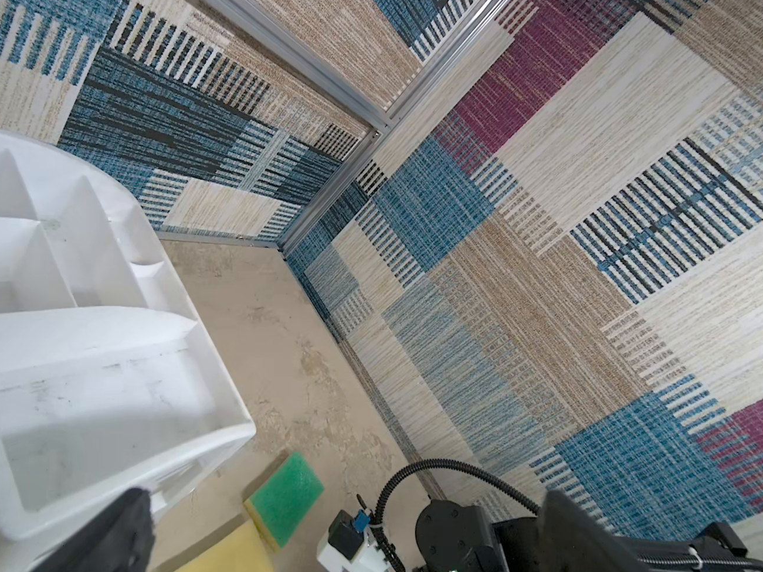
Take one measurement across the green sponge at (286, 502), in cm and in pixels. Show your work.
Real size: about 7.5 cm
Edges: (263, 481), (304, 519)
Size in the image = sqrt((304 - 263)^2 + (519 - 481)^2) = 56 px
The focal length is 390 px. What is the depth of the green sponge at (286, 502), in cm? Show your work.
Depth = focal length * real size / size in the image = 390 * 7.5 / 56 = 52.2 cm
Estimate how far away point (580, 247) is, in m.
0.719
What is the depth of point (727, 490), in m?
0.640
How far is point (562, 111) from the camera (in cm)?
72.1
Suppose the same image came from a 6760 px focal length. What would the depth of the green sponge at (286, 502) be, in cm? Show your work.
Depth = focal length * real size / size in the image = 6760 * 7.5 / 56 = 905.4 cm
